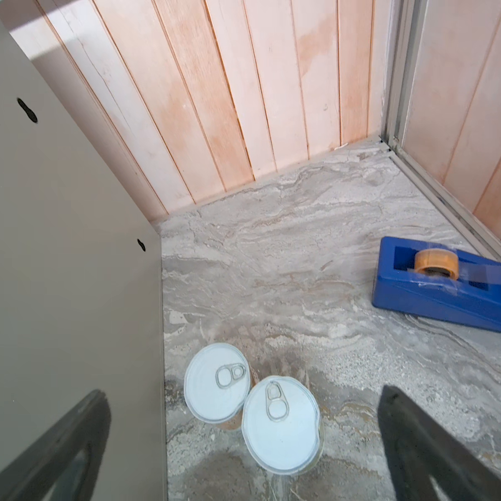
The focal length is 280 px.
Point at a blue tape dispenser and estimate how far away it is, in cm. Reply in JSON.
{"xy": [455, 294], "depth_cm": 28.5}
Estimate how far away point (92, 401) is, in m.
0.086
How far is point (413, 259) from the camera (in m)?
0.320
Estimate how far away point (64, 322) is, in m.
0.243
